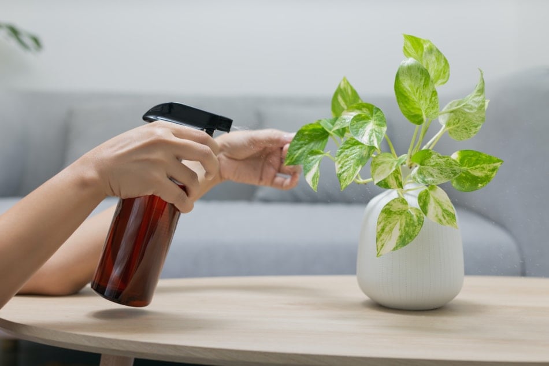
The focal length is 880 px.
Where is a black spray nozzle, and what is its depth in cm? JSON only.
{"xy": [189, 117], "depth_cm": 94.3}
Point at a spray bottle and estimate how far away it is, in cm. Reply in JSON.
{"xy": [145, 226], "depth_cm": 93.8}
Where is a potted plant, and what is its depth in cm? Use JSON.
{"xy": [408, 178], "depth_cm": 98.9}
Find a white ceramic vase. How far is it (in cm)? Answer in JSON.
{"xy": [410, 263], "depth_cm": 97.6}
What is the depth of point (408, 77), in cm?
94.2
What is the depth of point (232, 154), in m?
1.247
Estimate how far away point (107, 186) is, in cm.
92.1
